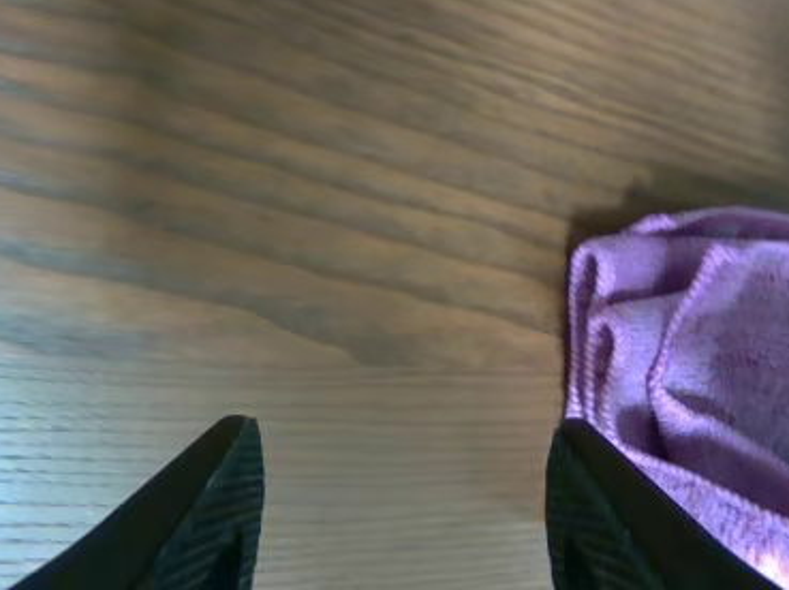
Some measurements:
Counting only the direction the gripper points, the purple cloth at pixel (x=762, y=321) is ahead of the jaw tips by 10.7 centimetres.
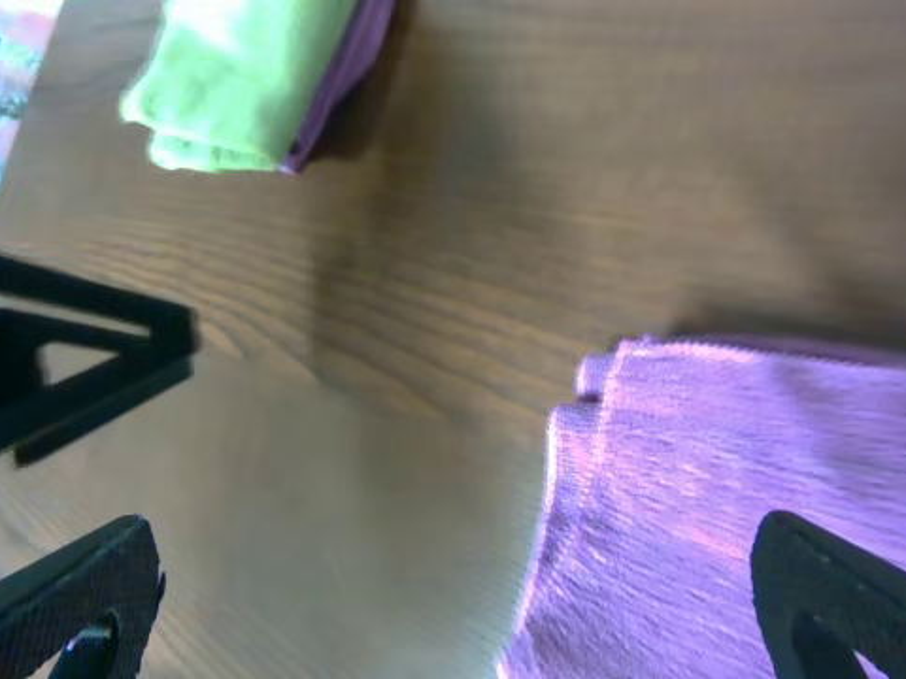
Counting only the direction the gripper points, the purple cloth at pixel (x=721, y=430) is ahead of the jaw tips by 8.7 centimetres.
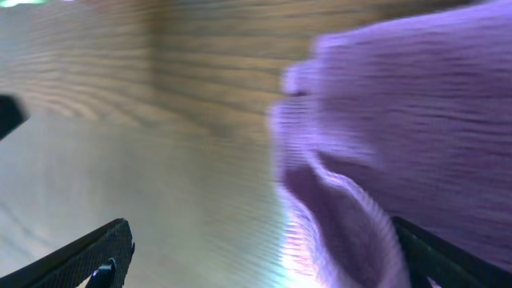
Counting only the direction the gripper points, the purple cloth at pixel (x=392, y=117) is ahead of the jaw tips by 3.5 centimetres.
